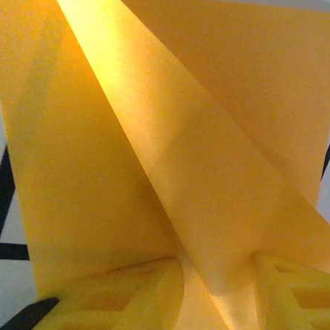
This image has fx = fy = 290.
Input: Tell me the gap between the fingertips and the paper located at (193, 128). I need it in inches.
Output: 1.8 in.
